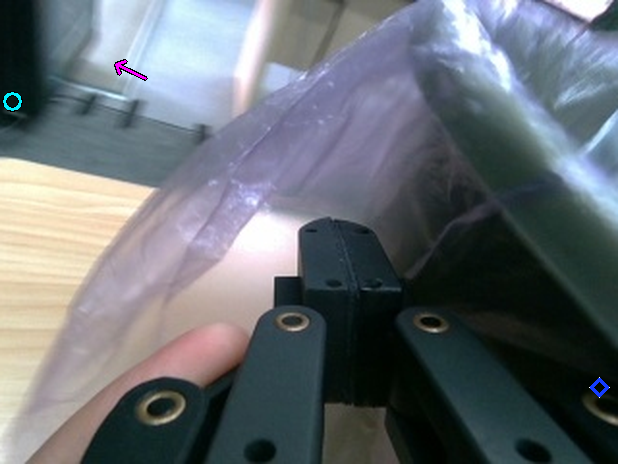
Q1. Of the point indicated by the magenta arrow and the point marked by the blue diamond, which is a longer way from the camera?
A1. the point indicated by the magenta arrow

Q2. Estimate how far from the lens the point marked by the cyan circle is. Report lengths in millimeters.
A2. 1100 mm

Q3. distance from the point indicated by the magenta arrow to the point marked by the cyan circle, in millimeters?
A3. 620 mm

